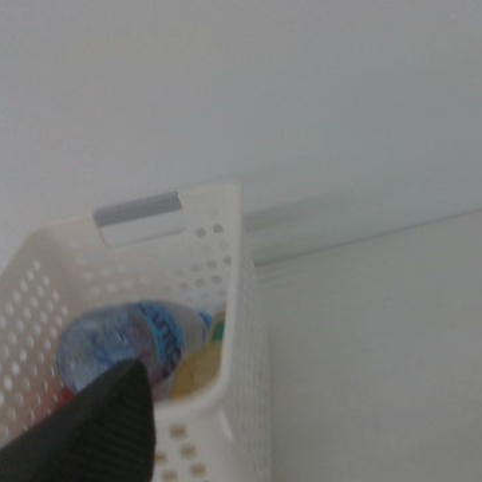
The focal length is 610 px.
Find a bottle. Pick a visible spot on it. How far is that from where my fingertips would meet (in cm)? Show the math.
Where the fingertips would meet: at (338, 400), depth ≈ 11.9 cm
Bottle: at (153, 332), depth ≈ 43.6 cm
Forward = object depth − fingertip depth = 43.6 − 11.9 = 31.7 cm
Right of the fingertips ≈ -12.3 cm
Down from the fingertips ≈ 3.4 cm
Total distance = √(forward² + right² + down²) = √(31.7² + (-12.3)² + 3.4²) = 34.2 cm
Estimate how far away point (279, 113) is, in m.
0.583
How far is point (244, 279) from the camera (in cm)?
42.4
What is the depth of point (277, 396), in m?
0.491
